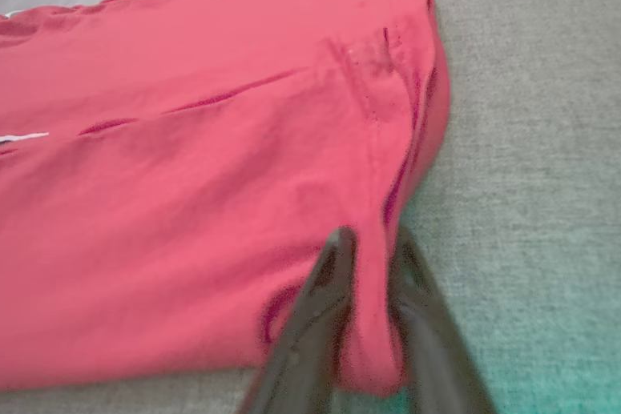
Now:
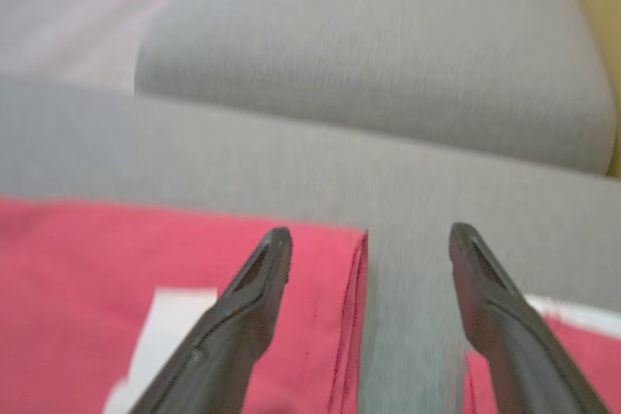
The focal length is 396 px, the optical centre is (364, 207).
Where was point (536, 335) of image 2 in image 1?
on the gripper
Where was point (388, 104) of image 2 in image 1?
out of view
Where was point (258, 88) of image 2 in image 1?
out of view
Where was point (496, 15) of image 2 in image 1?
out of view
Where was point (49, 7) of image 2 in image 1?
hidden
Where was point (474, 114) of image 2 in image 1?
out of view
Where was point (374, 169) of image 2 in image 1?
out of view
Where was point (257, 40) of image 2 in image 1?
out of view
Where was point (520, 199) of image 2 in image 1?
out of view
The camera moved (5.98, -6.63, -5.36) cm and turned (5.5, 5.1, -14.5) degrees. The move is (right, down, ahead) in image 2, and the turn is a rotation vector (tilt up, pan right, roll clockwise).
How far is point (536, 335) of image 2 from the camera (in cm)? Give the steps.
Same point in image 1: it moves with the camera, so can't triangulate
Depth ≈ 7.2 cm
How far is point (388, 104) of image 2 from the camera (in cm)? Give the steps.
Same point in image 1: out of view, so can't triangulate
Depth ≈ 40.1 cm
